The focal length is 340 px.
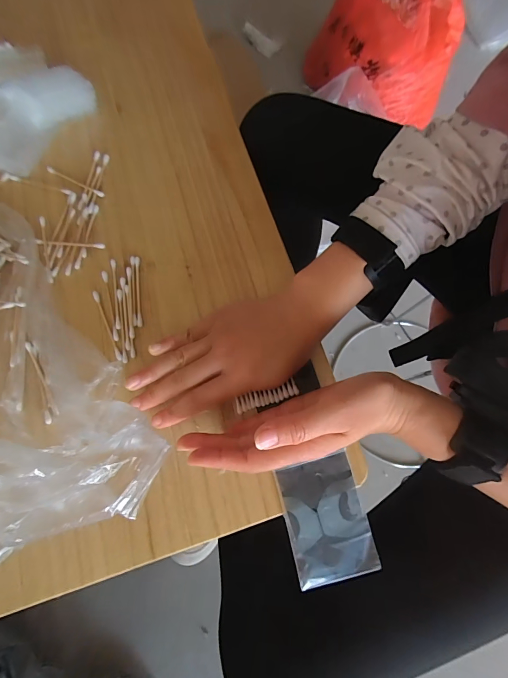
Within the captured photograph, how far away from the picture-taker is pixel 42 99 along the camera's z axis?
0.344 m

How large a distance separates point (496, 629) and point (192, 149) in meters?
0.528

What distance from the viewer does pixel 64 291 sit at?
32.3 cm

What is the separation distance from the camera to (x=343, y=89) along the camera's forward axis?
2.974 ft

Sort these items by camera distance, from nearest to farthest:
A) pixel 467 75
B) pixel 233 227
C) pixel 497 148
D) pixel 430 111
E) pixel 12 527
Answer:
pixel 12 527
pixel 497 148
pixel 233 227
pixel 430 111
pixel 467 75

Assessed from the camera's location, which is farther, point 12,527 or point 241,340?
point 241,340

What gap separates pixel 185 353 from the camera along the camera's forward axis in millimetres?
278

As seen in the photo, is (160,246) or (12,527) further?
(160,246)

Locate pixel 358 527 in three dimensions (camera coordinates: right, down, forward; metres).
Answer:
(0.086, 0.154, 0.278)

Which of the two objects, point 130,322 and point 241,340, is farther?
point 130,322

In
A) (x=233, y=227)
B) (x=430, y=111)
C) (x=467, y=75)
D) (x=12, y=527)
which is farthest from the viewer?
(x=467, y=75)

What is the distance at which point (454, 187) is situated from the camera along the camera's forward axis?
9.57 inches

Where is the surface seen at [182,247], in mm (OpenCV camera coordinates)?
(-72, -92, 343)

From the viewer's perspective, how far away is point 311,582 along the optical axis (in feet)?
0.888

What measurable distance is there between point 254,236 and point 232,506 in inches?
9.98

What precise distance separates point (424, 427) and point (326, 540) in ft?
0.407

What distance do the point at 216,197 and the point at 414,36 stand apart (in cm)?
86.0

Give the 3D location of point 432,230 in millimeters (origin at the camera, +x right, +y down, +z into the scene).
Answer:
(135, -82, 259)

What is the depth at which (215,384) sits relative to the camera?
26.8 cm

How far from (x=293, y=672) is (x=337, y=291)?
327 millimetres

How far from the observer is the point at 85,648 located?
2.133 feet

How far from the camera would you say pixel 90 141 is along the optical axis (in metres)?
0.377
